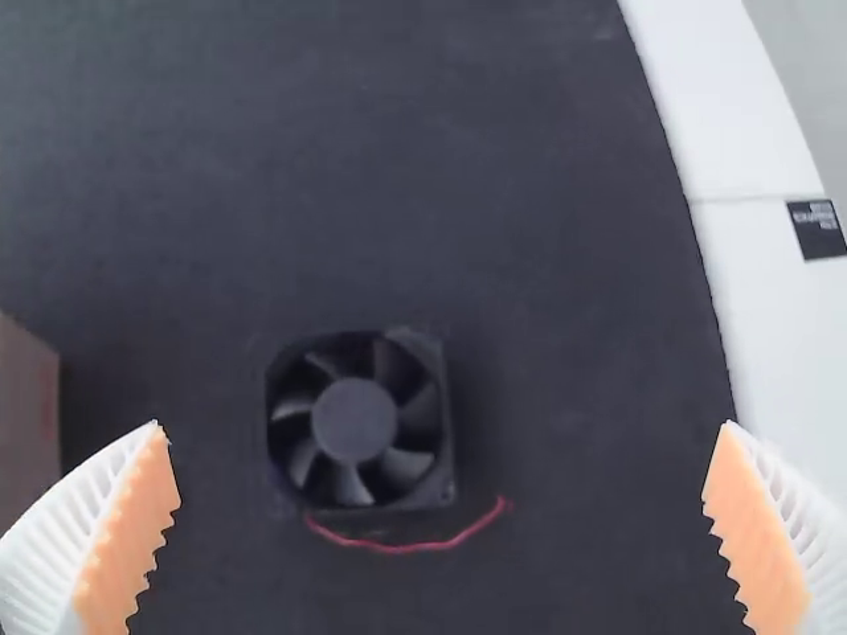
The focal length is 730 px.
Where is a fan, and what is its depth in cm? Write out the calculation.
Location: (354, 421)
Endpoints: (267, 424), (448, 417)
Apparent size = √((448 − 267)² + (424 − 417)²) = 181 px
Actual size ≈ 9.2 cm
Distance = focal length × actual size / apparent size = 730 × 9.2 / 181 = 37.1 cm
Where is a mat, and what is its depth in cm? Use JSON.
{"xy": [399, 159], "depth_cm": 44.1}
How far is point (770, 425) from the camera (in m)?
0.398
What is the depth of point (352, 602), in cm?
35.7
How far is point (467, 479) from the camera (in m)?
0.379
